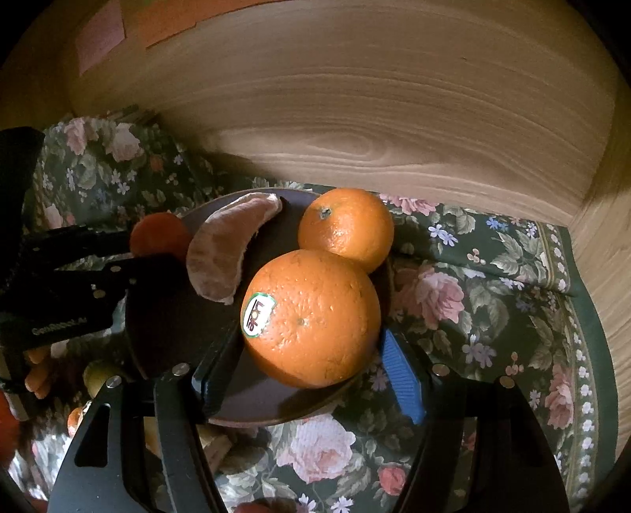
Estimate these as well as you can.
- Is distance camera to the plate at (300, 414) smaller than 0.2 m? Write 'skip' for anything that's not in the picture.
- Yes
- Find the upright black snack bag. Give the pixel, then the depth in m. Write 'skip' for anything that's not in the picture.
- skip
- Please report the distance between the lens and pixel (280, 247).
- Approx. 0.188 m
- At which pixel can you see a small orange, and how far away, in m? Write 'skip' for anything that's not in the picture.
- (346, 227), 0.131 m
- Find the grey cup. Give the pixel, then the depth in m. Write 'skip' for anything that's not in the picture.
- skip
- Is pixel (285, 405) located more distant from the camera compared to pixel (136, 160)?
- No
